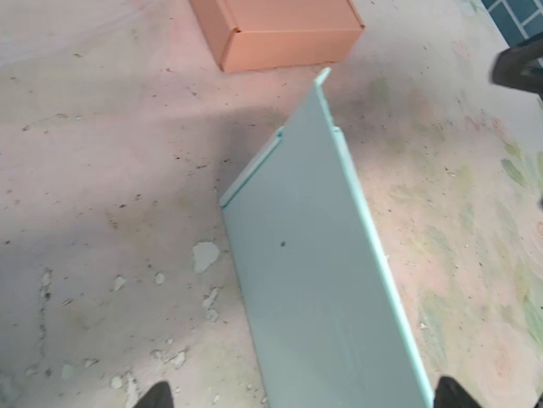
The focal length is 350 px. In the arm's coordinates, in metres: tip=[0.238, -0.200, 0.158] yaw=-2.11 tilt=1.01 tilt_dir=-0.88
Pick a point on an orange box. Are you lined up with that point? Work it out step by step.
Orange box: pixel (271, 4)
Going straight down, the gripper lands at: (179, 388)
Error right in the image ≈ 0.028 m
Error up in the image ≈ 0.274 m
Image right, in the arm's axes = (cos(yaw), sin(yaw)) = (cos(-2.11), sin(-2.11)) = (-0.513, -0.858)
Image up, in the arm's axes = (-sin(yaw), cos(yaw)) = (0.858, -0.513)
Move = error right × image right + error up × image up = 0.028 × (-0.513, -0.858) + 0.274 × (0.858, -0.513) = (0.221, -0.165) m
Target = tip + move = (0.238, -0.200) + (0.221, -0.165) = (0.459, -0.365) m
Length of the move = √(0.221² + (-0.165)²) = 0.276 m
Lined up (within 0.02 m)? 0.276 ≥ 0.02, so no
